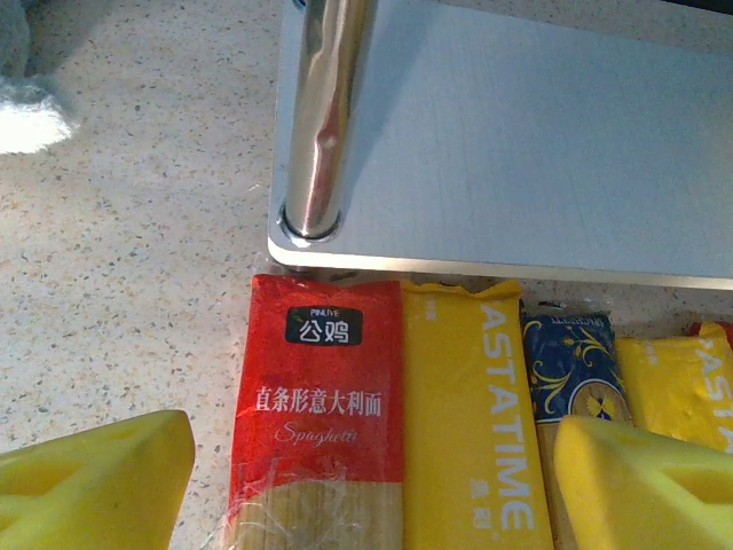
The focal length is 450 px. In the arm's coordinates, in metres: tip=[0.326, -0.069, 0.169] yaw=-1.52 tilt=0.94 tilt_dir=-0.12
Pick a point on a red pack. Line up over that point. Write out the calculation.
Red pack: pixel (318, 407)
Going straight down, the gripper lands at: (310, 465)
Offset right in the image: about 0.003 m
Offset up in the image: about 0.026 m
Image right, in the arm's axes = (cos(yaw), sin(yaw)) = (cos(-1.52), sin(-1.52)) = (0.051, -0.999)
Image up, in the arm's axes = (-sin(yaw), cos(yaw)) = (0.999, 0.051)
Move = offset right * image right + offset up * image up = 0.003 * (0.051, -0.999) + 0.026 * (0.999, 0.051) = (0.026, -0.002) m
Target = tip + move = (0.326, -0.069) + (0.026, -0.002) = (0.352, -0.071) m
Distance to move = sqrt(0.026^2 + (-0.002)^2) = 0.026 m
Lined up before the move (within 0.02 m)? 0.026 >= 0.02, so no
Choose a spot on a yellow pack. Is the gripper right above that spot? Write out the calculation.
Yellow pack: pixel (474, 489)
Going straight down, the gripper lands at: (310, 465)
Offset right in the image: about 0.082 m
Offset up in the image: about -0.010 m
Image right, in the arm's axes = (cos(yaw), sin(yaw)) = (cos(-1.52), sin(-1.52)) = (0.051, -0.999)
Image up, in the arm's axes = (-sin(yaw), cos(yaw)) = (0.999, 0.051)
Move = offset right * image right + offset up * image up = 0.082 * (0.051, -0.999) + (-0.010) * (0.999, 0.051) = (-0.006, -0.082) m
Target = tip + move = (0.326, -0.069) + (-0.006, -0.082) = (0.320, -0.151) m
Distance to move = sqrt((-0.006)^2 + (-0.082)^2) = 0.082 m
Lined up (within 0.02 m)? 0.082 >= 0.02, so no
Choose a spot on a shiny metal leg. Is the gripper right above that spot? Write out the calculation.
Shiny metal leg: pixel (337, 29)
Going straight down, the gripper lands at: (310, 465)
Offset right in the image: about -0.013 m, after correcting for the viewing angle (in raw pixels, the point is right of the landing spot)
Offset up in the image: about 0.114 m
Image right, in the arm's axes = (cos(yaw), sin(yaw)) = (cos(-1.52), sin(-1.52)) = (0.051, -0.999)
Image up, in the arm's axes = (-sin(yaw), cos(yaw)) = (0.999, 0.051)
Move = offset right * image right + offset up * image up = -0.013 * (0.051, -0.999) + 0.114 * (0.999, 0.051) = (0.113, 0.019) m
Target = tip + move = (0.326, -0.069) + (0.113, 0.019) = (0.439, -0.050) m
Distance to move = sqrt(0.113^2 + 0.019^2) = 0.115 m
Lined up (within 0.02 m)? 0.115 >= 0.02, so no
